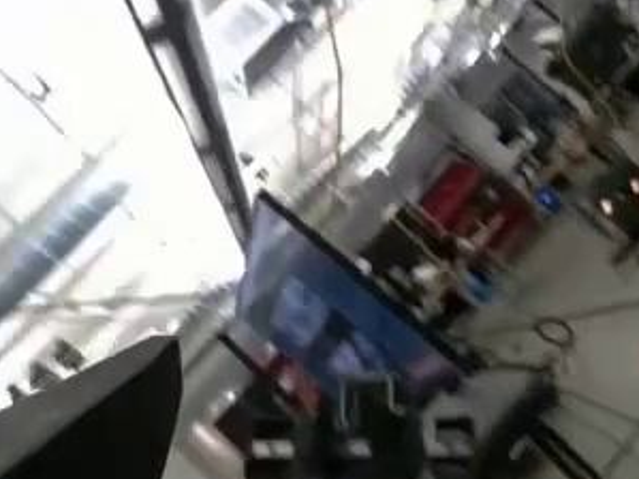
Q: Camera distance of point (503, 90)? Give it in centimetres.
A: 503.5
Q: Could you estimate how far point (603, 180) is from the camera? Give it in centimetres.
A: 476.5
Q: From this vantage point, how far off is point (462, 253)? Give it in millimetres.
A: 5101
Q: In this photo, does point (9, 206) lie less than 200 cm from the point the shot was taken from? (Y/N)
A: N
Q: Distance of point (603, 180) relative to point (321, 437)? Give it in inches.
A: 185.5
